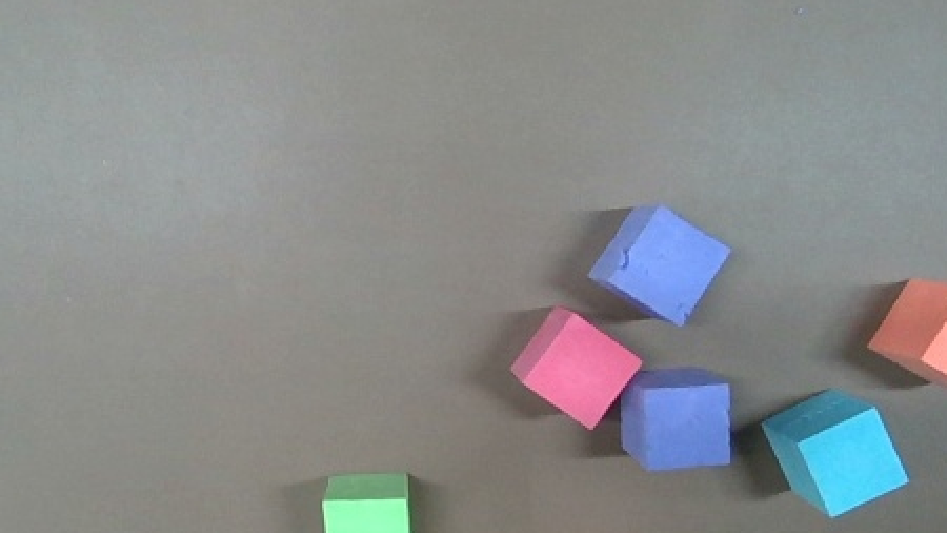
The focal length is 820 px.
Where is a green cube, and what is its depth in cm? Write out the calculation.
Position in the image: (369, 525)
Opposite edges: (324, 530), (412, 526)
Size in the image = sqrt((412 - 324)^2 + (530 - 526)^2) = 88 px
Real size: about 6.3 cm
Depth = focal length * real size / size in the image = 820 * 6.3 / 88 = 58.7 cm
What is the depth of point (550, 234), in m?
0.609
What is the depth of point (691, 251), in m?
0.550
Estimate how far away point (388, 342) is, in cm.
62.1
